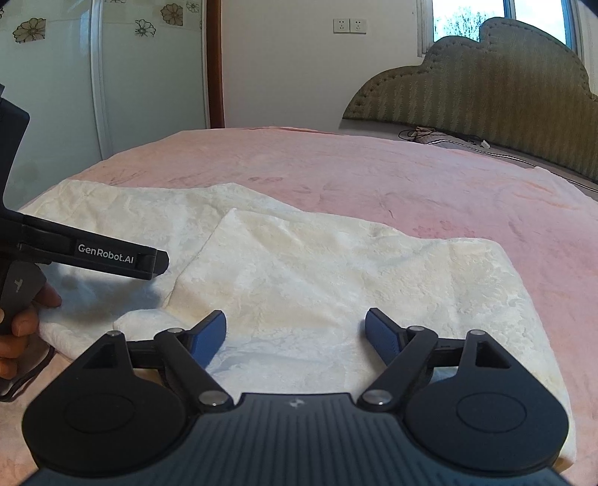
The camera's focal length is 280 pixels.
The estimated depth of the wardrobe door at (x=131, y=75) from the camera is 848 mm.
Looking at pixel (x=113, y=135) and pixel (x=335, y=222), the camera sits closer to pixel (x=335, y=222).
From the viewpoint of this photo, the padded olive headboard at (x=486, y=86) is 971 mm away.
The range from the camera to pixel (x=315, y=185) is 352 mm.
In terms of distance to the camera, between pixel (x=404, y=147) and pixel (x=438, y=52) the larger belongs to pixel (x=438, y=52).
The distance from the camera to pixel (x=323, y=107) is 1326 mm.
